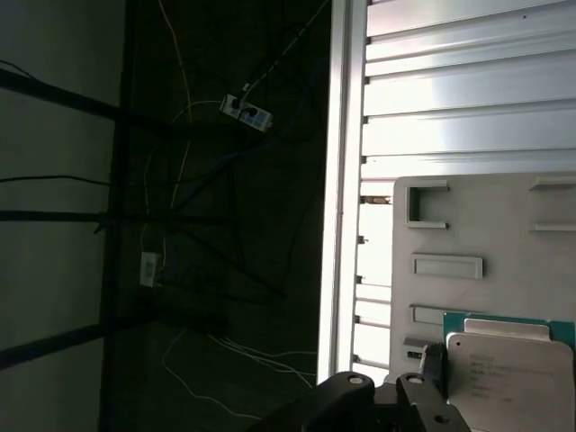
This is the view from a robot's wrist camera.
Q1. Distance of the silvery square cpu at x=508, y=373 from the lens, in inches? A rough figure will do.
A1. Around 5 inches

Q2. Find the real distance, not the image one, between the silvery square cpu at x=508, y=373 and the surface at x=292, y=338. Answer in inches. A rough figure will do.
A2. Around 45 inches

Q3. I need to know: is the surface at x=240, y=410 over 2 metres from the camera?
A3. No

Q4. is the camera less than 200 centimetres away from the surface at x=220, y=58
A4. Yes

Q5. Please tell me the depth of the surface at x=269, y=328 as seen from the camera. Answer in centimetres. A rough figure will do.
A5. Around 123 centimetres

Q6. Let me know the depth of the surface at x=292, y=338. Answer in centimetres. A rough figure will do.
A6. Around 121 centimetres

